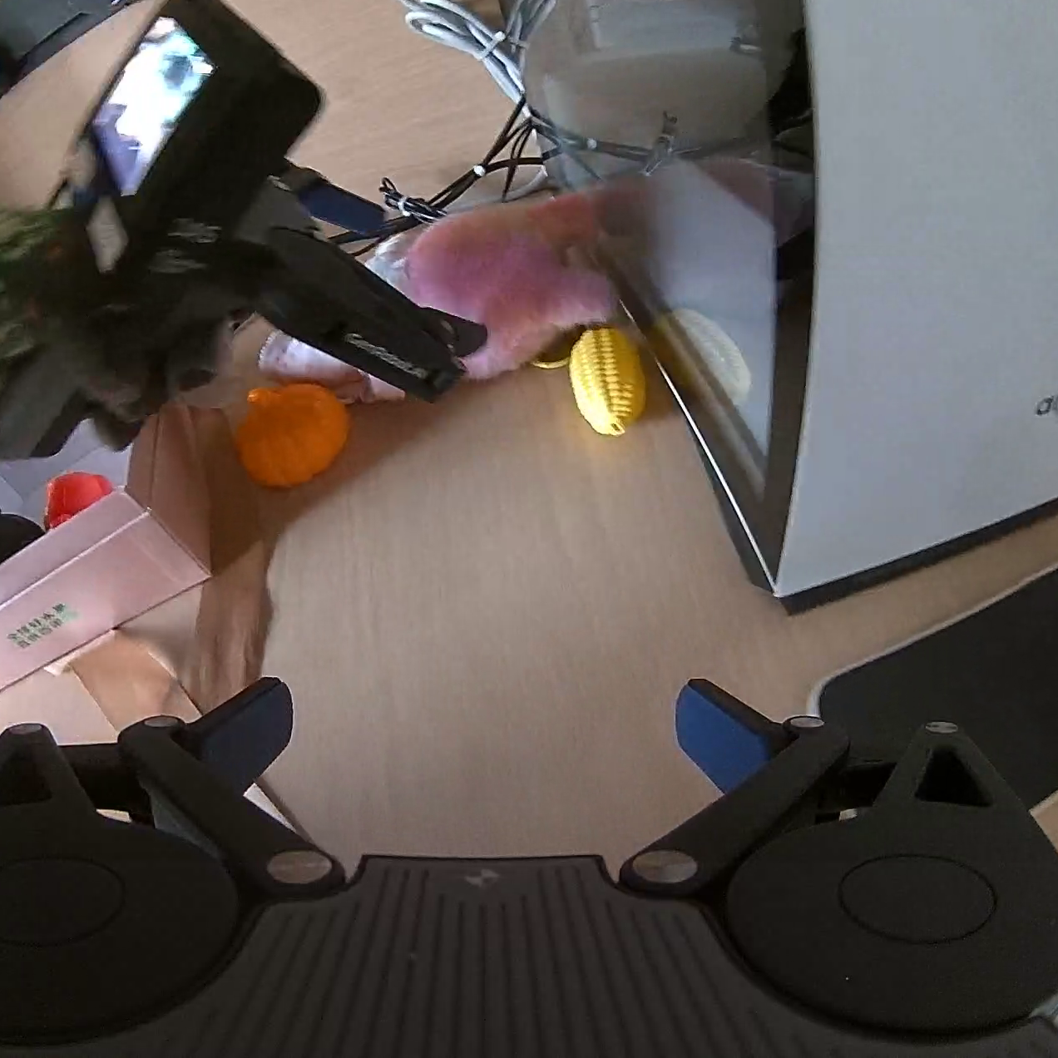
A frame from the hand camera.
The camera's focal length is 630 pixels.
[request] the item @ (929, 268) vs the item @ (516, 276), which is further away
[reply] The item @ (516, 276)
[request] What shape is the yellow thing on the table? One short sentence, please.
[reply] It is a plump oval, longer than it is wide, with a bumpy surface.
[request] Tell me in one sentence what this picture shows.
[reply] A black gripper with blue fingertips faces a wooden tabletop holding toy-like orange and yellow items, a fluffy pink thing, a box, cables and a large white appliance-like unit, with another dark device reaching in from the left.
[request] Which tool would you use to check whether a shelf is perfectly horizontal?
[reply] A spirit level
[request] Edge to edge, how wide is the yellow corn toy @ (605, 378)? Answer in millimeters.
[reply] About 33mm
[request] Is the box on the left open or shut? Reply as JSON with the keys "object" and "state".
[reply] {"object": "box on the left", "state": "open"}
